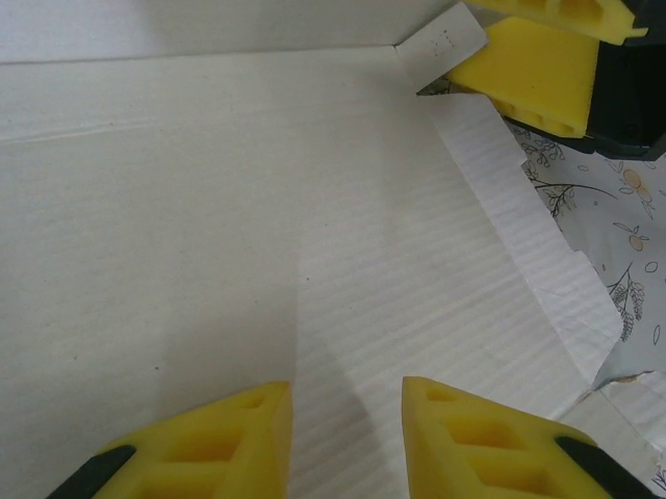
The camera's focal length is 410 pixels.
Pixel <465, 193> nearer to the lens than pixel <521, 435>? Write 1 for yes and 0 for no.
0
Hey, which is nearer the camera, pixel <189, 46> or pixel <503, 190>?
Pixel <189, 46>
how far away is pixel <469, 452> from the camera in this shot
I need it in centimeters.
6.1 cm
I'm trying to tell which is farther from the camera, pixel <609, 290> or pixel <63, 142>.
Pixel <609, 290>
